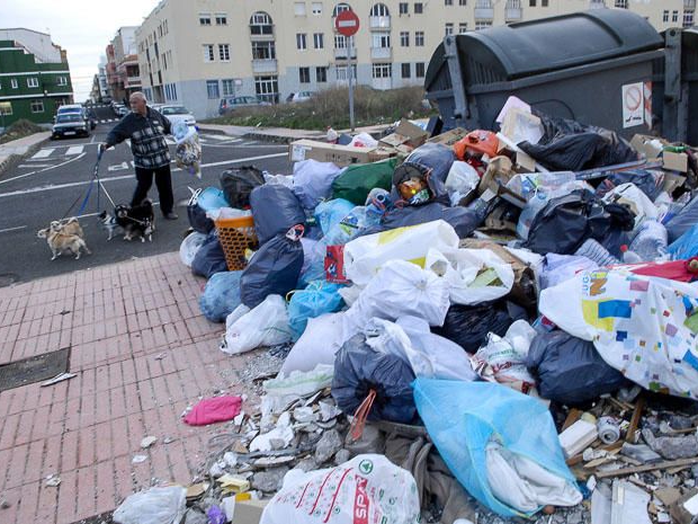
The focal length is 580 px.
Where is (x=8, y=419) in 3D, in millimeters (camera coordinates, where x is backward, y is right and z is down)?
(-3355, -1927, 892)

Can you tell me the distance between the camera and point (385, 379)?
8.21 feet

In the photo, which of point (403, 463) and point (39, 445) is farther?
point (39, 445)

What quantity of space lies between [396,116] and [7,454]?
19.1m

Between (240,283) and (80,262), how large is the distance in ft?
9.84

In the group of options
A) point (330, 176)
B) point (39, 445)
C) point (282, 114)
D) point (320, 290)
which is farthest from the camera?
point (282, 114)

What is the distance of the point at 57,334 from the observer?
4.45 m

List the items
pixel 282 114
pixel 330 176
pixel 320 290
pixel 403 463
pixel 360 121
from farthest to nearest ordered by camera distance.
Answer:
pixel 282 114, pixel 360 121, pixel 330 176, pixel 320 290, pixel 403 463

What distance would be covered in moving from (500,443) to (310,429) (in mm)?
978

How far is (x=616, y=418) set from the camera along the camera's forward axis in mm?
2445

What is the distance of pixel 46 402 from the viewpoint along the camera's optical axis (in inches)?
137

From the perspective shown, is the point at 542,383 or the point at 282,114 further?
the point at 282,114

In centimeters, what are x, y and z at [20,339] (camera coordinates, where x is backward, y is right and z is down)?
(-443, -245, 58)

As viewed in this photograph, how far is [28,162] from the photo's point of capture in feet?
56.7

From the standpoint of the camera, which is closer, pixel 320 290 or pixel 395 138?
pixel 320 290

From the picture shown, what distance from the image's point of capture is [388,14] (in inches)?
1763

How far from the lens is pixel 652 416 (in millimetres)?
2454

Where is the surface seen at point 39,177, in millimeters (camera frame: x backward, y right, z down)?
(-13605, -7102, -1942)

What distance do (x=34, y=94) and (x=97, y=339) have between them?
2568 inches

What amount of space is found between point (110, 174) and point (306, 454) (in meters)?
11.8

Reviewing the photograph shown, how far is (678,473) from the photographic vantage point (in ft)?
7.17

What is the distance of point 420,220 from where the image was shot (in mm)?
3924

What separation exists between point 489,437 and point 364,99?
21.0m
